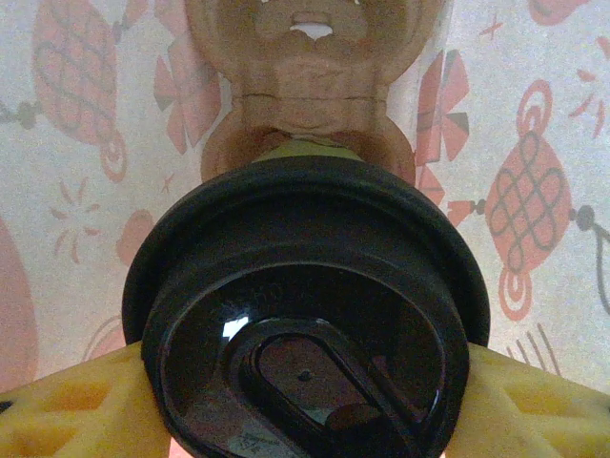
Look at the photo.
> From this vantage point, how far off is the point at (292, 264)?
7.1 centimeters.
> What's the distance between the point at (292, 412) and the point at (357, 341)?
2.4 centimeters.
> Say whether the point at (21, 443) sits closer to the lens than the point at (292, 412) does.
Yes.
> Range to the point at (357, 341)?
7.6 centimeters.
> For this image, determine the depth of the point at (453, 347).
7.4 centimeters.
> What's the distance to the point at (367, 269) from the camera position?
6.8 centimeters.
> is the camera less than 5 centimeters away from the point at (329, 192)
No.
